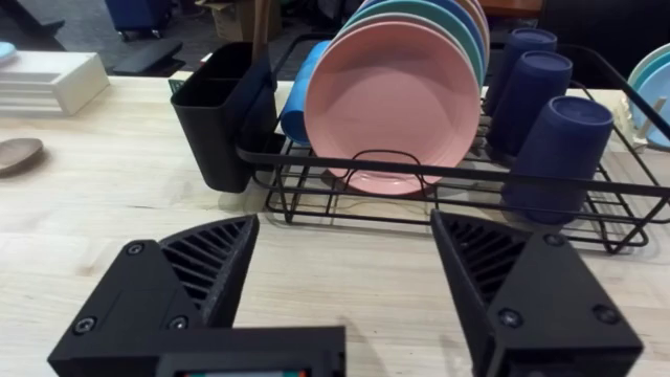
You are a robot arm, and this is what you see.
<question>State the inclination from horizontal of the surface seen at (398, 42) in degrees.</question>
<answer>71</answer>
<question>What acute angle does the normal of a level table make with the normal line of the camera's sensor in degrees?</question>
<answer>49</answer>
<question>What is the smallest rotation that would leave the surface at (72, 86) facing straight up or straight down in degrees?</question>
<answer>90</answer>
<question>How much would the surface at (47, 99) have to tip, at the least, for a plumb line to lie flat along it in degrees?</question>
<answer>0</answer>
